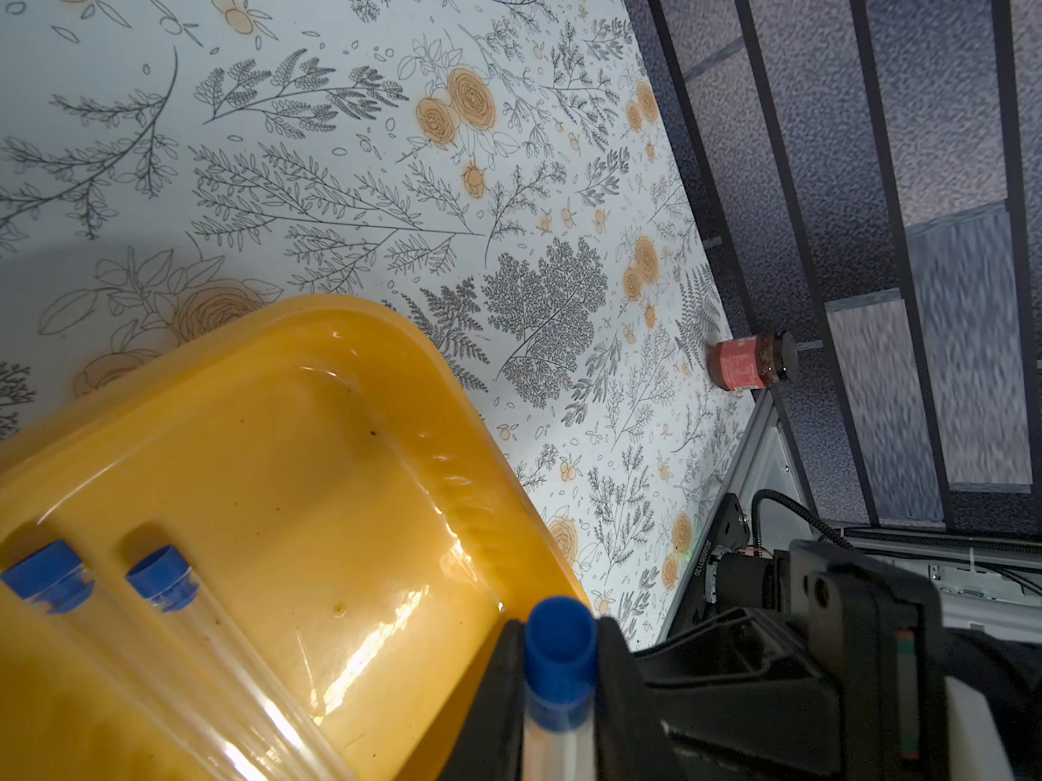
Which way should the blue cap near (163, 581) be pushed to move it toward the nearest side edge of the photo, right or left?
Answer: left
Which half of the picture would contain the part of the yellow tray near (293, 448), left or right, after a flip that keeps the left and right edges where they are?
Answer: left
